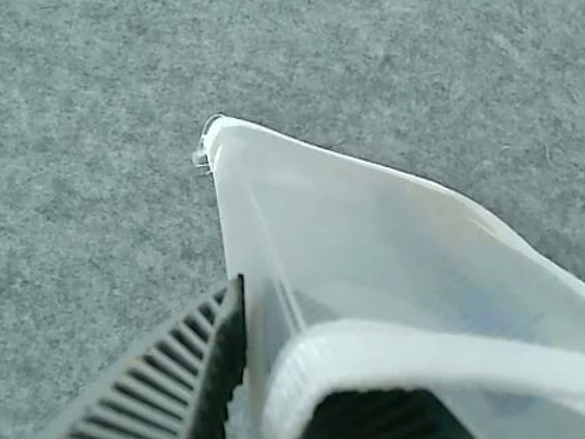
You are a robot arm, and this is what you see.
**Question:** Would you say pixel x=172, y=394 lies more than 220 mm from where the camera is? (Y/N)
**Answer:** N.

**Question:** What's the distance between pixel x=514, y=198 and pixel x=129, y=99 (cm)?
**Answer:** 20.2 cm.

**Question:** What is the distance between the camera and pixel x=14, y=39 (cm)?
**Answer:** 30.5 cm.

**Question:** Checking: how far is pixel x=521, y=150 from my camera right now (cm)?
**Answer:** 32.4 cm.

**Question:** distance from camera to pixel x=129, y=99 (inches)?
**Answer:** 11.9 in.

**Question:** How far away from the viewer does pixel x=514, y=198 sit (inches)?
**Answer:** 12.3 in.

